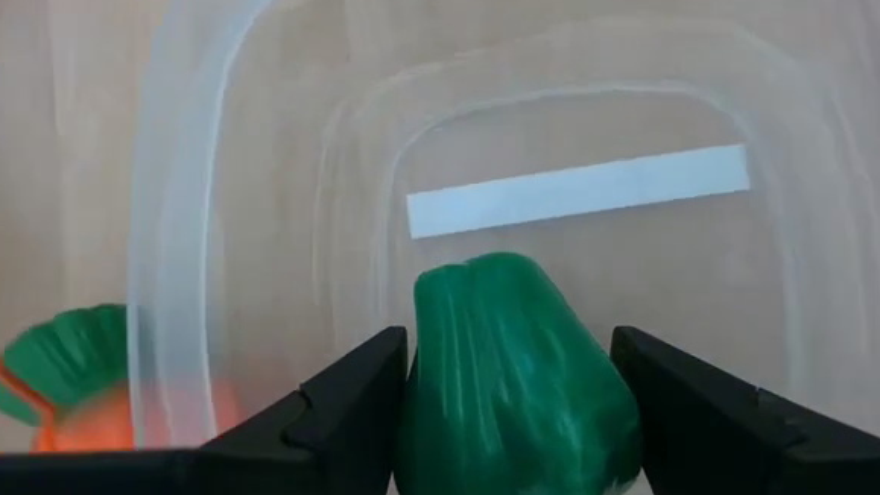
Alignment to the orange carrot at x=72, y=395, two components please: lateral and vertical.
For a straight-on approach to the orange carrot at x=72, y=395, shift the end effector 0.097 m to the left and 0.007 m down.

